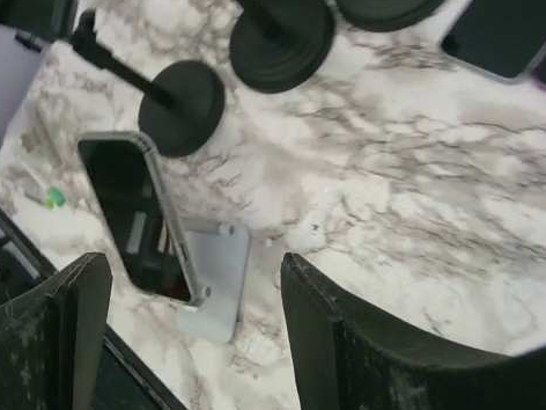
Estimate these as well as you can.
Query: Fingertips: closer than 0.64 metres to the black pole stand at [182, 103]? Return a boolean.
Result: True
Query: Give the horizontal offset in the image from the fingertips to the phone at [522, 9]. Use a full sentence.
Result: The lateral move that lines the hand up with the phone at [522, 9] is 24.2 centimetres right.
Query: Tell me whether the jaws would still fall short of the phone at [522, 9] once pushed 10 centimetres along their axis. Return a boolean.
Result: True
